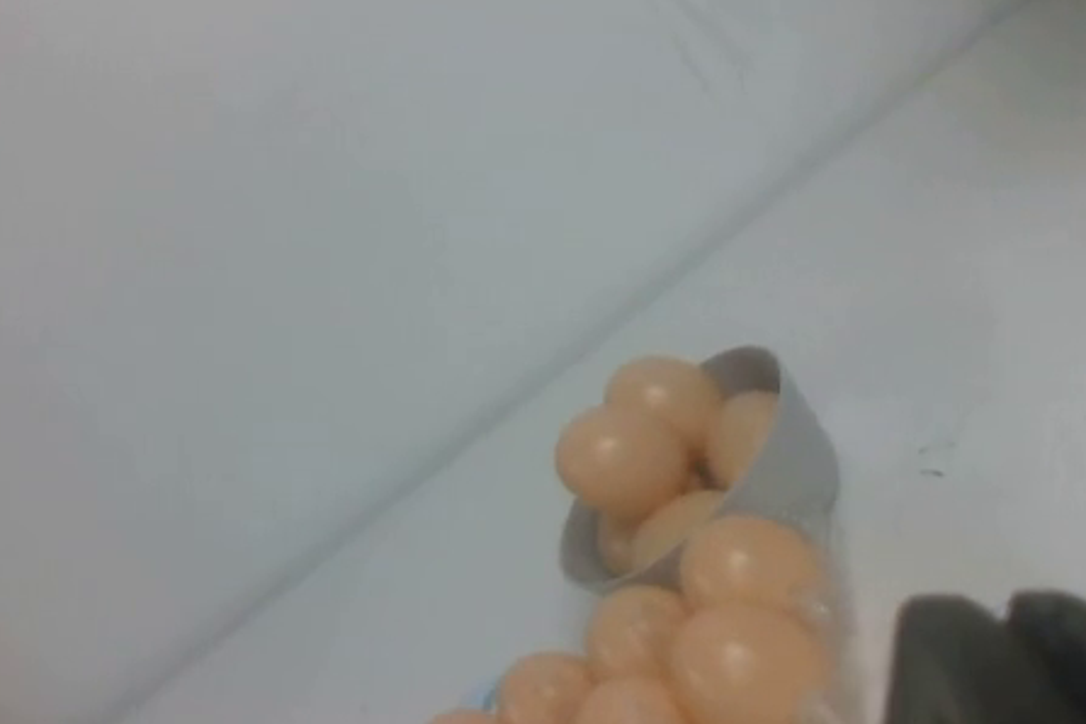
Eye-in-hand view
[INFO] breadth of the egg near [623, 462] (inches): 1.8
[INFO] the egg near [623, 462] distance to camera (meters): 0.534
